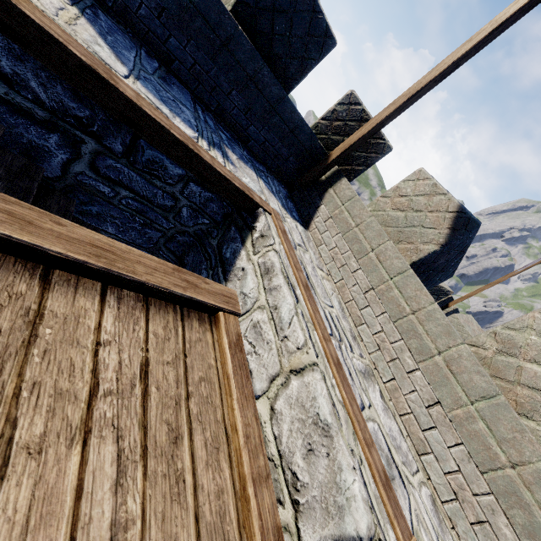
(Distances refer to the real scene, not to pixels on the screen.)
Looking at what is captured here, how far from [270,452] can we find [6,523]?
6.50ft

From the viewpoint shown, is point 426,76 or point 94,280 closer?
point 94,280

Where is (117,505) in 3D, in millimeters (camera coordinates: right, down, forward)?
(-433, 665, 767)

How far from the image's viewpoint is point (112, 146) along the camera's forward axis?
8.96 feet

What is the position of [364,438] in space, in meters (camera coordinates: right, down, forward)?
(0.72, 1.29, 2.08)

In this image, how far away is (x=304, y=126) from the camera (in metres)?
4.60

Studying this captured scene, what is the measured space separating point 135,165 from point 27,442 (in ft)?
9.41

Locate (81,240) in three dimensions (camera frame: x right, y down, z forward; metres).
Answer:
(-0.73, -0.12, 1.05)

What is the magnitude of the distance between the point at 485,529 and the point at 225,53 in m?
5.81

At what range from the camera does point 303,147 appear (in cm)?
490

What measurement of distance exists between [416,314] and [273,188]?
2915 mm

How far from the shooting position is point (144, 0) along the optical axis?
9.89 feet

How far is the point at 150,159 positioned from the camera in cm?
293

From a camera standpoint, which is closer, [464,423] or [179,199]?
[464,423]

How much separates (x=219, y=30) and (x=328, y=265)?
342cm

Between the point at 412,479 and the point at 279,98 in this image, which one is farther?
the point at 279,98

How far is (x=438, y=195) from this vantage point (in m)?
3.89

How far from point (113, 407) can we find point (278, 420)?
173cm

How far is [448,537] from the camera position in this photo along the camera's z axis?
235 cm

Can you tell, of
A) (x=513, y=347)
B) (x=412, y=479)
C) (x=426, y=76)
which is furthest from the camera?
(x=426, y=76)

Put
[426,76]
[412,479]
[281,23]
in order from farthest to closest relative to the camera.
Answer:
[426,76] > [281,23] > [412,479]

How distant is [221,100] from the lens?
13.1 feet

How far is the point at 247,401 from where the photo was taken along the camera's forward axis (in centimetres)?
130
